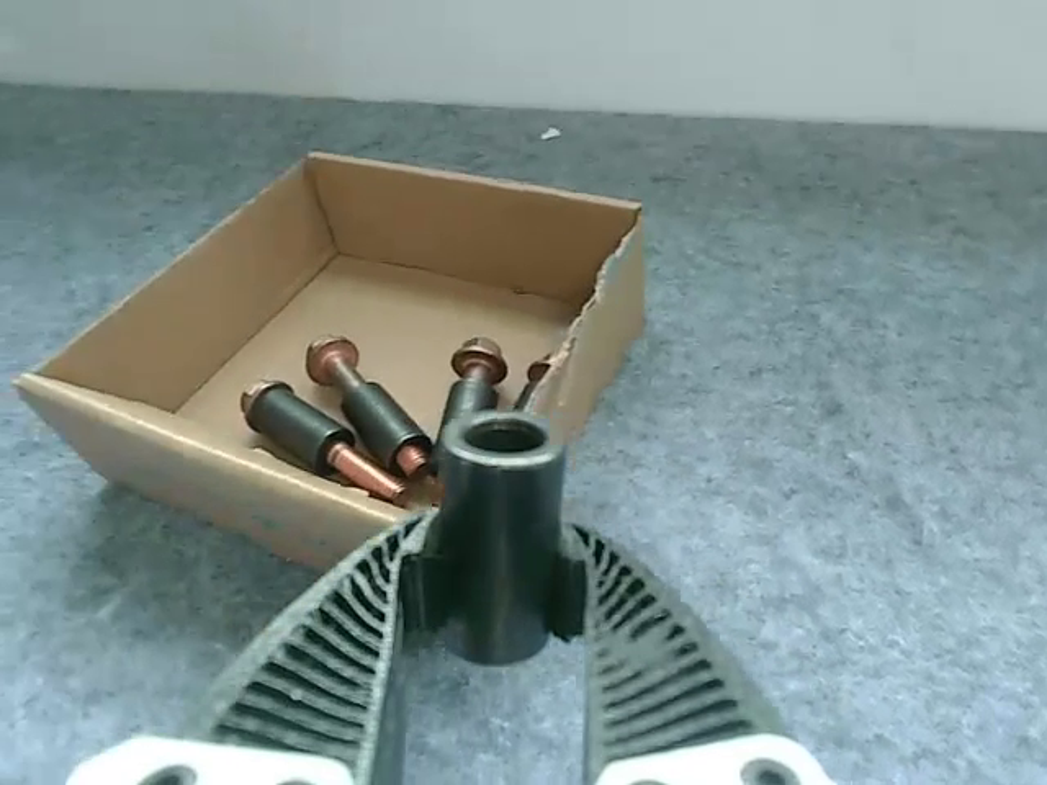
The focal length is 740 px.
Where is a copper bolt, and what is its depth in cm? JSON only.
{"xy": [478, 358], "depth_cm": 26.3}
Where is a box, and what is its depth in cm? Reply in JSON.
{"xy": [409, 260], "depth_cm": 33.3}
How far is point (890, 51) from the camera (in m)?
0.362
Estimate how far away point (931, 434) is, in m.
0.244
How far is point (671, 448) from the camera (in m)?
0.251
